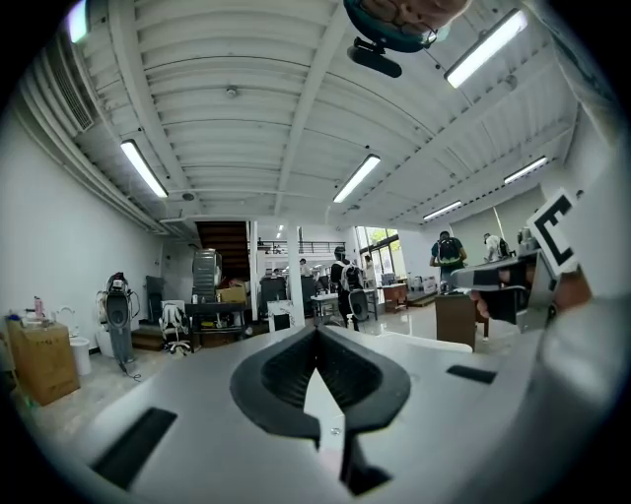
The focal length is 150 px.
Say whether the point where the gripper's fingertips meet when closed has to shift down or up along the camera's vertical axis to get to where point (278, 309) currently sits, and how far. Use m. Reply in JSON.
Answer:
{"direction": "down", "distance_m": 0.969}

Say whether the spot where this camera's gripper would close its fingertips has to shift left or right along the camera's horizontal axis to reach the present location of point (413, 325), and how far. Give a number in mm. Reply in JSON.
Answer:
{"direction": "right", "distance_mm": 2003}

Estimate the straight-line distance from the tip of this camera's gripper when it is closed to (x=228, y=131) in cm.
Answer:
228.2

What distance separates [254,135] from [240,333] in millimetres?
3162

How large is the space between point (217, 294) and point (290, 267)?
1.628m

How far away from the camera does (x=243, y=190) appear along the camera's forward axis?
2274 mm

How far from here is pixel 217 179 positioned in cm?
219.3

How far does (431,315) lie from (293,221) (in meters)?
4.000

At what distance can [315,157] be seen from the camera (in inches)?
80.93

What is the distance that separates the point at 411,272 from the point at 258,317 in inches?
218.70

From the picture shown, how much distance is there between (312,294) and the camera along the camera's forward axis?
11.587 feet

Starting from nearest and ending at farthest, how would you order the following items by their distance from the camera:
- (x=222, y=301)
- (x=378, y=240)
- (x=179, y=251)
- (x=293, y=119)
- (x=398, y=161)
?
(x=293, y=119) → (x=398, y=161) → (x=222, y=301) → (x=179, y=251) → (x=378, y=240)

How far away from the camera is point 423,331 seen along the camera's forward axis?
2.118 metres

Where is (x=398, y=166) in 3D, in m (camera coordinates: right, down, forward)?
(1.539, -1.550, 2.280)

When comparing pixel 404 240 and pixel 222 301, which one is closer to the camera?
pixel 222 301

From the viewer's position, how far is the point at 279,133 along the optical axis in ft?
5.201

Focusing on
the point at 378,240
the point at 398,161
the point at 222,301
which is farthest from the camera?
the point at 378,240

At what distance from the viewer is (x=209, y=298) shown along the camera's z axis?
8.931ft

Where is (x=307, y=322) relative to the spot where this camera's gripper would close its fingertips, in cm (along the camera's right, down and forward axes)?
(-16.3, 157.0, 312.8)

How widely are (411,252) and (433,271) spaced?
1097 mm

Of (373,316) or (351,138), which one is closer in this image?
(351,138)

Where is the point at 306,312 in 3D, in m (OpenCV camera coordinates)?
(-0.181, 1.423, 3.345)

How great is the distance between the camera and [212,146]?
1540mm

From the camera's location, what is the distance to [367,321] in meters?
3.456

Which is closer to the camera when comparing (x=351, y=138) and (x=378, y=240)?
(x=351, y=138)

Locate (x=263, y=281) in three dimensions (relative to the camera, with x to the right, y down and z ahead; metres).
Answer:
(-1.136, 0.662, 3.257)

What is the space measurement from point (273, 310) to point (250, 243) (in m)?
1.741
